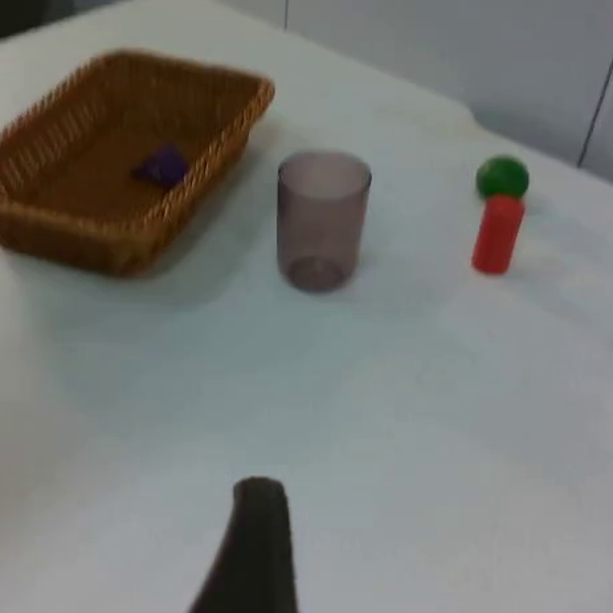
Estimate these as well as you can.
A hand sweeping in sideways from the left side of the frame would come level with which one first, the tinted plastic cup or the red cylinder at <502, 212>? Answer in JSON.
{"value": "the tinted plastic cup"}
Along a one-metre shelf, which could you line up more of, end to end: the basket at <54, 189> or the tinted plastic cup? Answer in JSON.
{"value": "the tinted plastic cup"}
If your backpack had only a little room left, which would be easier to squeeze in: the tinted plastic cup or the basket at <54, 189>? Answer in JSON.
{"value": "the tinted plastic cup"}
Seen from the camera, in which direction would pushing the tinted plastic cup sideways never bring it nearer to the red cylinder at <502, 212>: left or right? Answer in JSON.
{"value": "left"}
